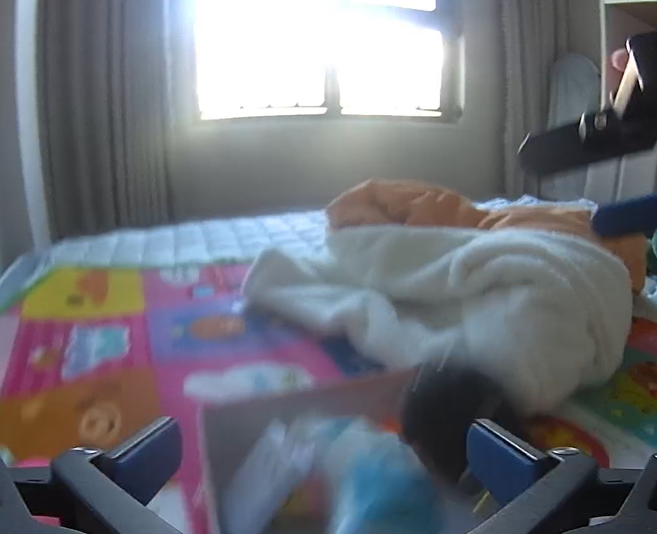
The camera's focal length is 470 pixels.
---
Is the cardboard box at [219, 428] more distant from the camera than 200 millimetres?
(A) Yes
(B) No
(A)
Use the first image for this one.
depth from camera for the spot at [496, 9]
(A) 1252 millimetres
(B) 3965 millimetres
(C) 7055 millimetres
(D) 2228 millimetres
(D)
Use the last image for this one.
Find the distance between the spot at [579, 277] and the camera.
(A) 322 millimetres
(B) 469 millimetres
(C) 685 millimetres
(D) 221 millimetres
(B)
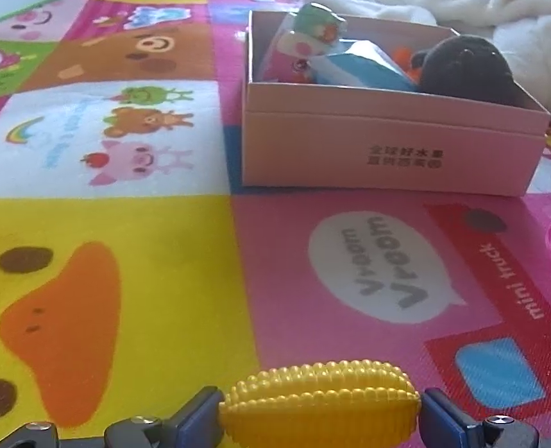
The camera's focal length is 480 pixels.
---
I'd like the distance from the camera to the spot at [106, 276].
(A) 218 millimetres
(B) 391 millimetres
(A)
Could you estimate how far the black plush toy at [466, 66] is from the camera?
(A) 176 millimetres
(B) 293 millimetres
(B)
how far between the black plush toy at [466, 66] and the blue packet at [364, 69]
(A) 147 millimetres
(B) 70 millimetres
(B)
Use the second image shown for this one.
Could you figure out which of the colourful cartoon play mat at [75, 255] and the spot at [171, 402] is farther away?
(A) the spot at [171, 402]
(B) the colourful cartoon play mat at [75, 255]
(B)
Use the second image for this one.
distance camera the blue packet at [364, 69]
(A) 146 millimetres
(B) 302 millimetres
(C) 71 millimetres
(B)
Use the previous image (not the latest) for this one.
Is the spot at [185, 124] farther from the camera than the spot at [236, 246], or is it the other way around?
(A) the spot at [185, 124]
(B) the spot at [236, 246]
(A)
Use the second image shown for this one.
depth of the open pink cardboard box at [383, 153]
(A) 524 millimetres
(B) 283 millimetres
(B)
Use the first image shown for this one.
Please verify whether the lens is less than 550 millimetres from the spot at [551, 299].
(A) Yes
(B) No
(A)
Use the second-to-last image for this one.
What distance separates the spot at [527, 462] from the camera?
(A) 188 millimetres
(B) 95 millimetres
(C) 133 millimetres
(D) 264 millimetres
(B)
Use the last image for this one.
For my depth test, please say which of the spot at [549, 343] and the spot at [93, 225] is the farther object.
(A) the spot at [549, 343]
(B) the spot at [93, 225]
(B)
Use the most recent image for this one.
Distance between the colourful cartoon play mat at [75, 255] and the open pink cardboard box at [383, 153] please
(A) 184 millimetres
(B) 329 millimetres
(A)
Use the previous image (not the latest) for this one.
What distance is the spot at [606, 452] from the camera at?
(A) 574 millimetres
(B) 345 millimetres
(B)
